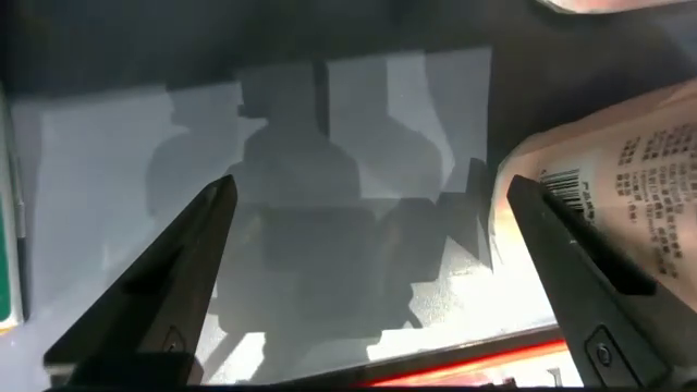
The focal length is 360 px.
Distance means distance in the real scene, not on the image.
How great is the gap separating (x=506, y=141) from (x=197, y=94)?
0.143 metres

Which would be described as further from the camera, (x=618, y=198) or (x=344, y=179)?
(x=344, y=179)

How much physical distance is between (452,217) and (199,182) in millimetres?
112

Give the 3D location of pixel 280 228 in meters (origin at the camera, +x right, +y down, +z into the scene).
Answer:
(-0.029, 0.012, 0.154)

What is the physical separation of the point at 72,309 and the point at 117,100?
89mm

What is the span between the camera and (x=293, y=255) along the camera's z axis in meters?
0.153

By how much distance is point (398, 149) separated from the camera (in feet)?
0.533

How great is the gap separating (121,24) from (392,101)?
126mm

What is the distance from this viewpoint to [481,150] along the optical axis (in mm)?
166

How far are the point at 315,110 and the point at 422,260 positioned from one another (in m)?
0.082

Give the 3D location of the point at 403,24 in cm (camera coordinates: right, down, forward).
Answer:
(2.7, -8.4, 17.0)

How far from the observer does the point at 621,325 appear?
0.073 m

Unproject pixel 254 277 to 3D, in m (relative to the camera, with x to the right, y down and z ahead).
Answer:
(-0.039, 0.032, 0.151)

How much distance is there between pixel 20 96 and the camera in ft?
0.499

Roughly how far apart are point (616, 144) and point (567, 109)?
0.268ft

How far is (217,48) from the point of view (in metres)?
0.161

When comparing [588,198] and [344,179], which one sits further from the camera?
[344,179]

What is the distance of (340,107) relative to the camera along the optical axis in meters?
0.163

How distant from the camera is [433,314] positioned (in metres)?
0.154

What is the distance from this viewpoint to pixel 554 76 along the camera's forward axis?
17.2 cm

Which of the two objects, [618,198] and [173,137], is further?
[173,137]
